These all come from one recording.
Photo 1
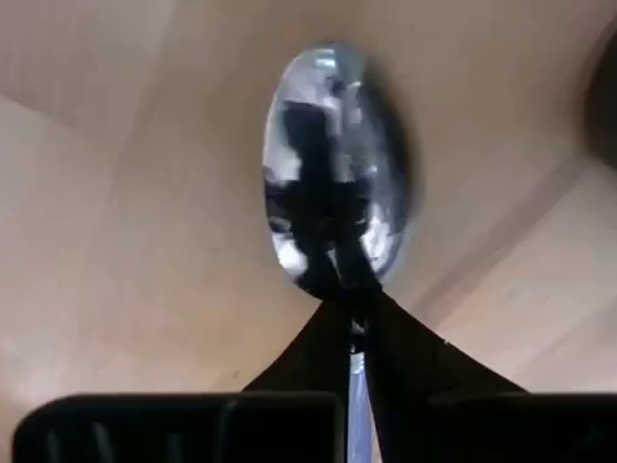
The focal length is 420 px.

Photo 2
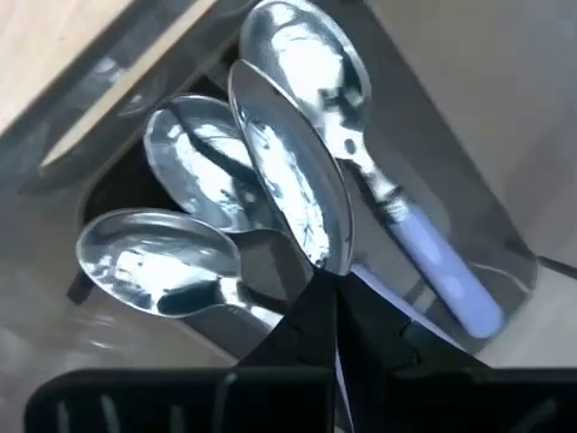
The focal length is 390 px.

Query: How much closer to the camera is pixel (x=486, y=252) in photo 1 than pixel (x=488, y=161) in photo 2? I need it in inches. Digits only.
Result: 2.1
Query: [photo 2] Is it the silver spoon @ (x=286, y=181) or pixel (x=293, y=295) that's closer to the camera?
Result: silver spoon @ (x=286, y=181)
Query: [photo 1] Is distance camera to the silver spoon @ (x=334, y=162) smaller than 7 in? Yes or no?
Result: Yes
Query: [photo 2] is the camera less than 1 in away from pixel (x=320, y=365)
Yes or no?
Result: No
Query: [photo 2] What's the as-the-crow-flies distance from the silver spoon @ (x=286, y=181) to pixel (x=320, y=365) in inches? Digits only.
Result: 1.7
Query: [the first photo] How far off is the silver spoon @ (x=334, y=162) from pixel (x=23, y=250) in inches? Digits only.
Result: 2.9
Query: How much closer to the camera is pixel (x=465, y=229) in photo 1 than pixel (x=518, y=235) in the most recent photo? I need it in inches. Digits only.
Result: 3.0
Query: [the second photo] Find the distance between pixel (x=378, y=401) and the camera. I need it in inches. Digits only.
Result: 2.7
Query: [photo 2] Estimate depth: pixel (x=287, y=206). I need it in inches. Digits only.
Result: 3.6
